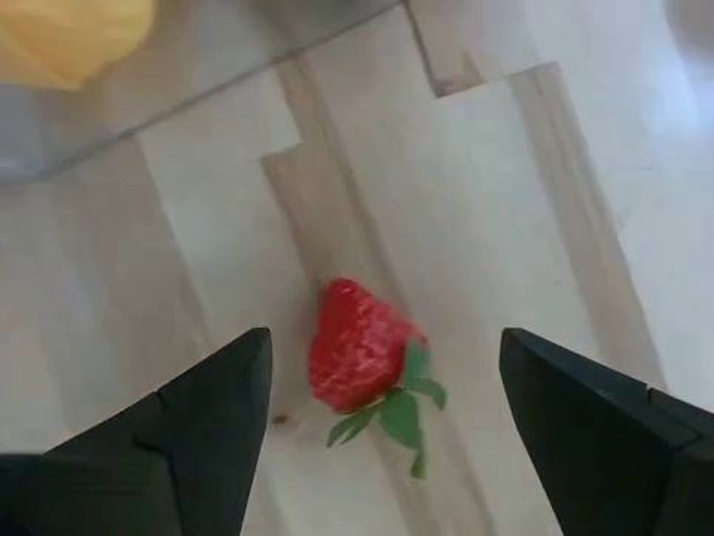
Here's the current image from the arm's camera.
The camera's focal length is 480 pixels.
**does the strawberry at (x=359, y=362) sit closer to the lens than the surface at (x=310, y=253) does
[A] Yes [B] No**
A

**Estimate the true distance between the surface at (x=363, y=438) and the strawberry at (x=359, y=362).
[A] 8 cm [B] 4 cm**
B

**Find the depth of the surface at (x=37, y=392).
[A] 13 cm [B] 3 cm [C] 7 cm**
A

**If I drew a straight line from the surface at (x=37, y=392) to the surface at (x=310, y=253), how long would it be?
[A] 8 cm [B] 15 cm**
A

**i need the depth for the surface at (x=363, y=438)
[A] 15 cm [B] 7 cm**
A

**Tell me the distance between the camera and the surface at (x=237, y=36).
[A] 9 cm [B] 14 cm**
B

**The surface at (x=237, y=36) to the surface at (x=139, y=355), how far?
[A] 5 cm [B] 10 cm**
B

